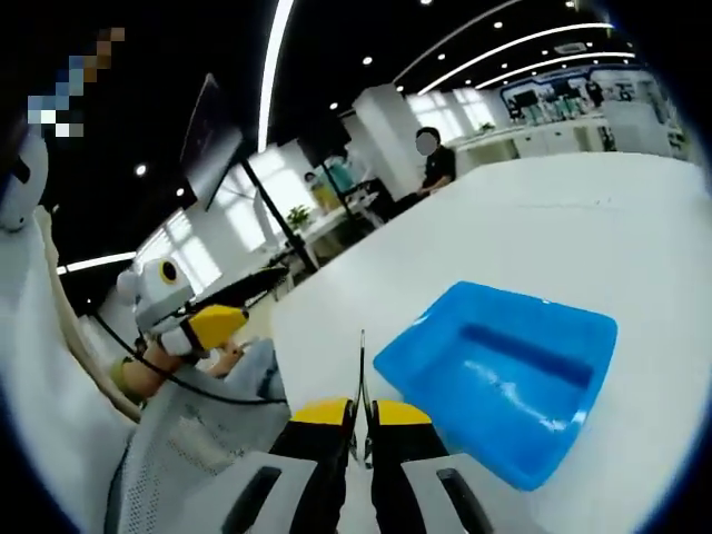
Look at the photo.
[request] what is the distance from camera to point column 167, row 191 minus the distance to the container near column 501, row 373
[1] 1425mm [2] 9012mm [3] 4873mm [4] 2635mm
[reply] 4
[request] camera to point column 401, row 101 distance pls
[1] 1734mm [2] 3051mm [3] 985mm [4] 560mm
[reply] 2
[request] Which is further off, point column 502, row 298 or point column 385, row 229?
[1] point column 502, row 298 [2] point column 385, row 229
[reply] 2
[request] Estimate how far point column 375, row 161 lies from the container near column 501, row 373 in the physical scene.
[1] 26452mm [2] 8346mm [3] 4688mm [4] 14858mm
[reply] 3
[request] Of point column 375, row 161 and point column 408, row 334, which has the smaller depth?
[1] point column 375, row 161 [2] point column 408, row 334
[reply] 2
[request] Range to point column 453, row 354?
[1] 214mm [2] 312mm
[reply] 1
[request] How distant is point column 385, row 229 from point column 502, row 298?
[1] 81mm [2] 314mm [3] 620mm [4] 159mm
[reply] 3
